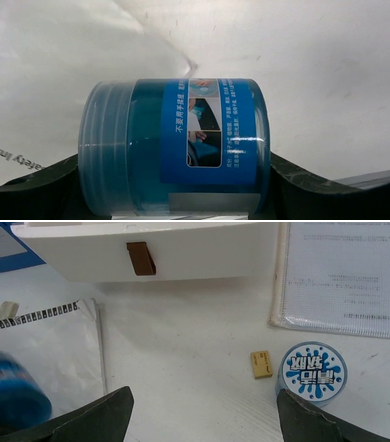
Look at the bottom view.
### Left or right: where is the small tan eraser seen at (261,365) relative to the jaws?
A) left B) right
B

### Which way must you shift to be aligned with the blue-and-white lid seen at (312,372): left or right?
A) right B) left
A

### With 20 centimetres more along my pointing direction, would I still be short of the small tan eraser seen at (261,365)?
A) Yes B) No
B

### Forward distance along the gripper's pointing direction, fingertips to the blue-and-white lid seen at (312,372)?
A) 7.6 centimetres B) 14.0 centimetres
A

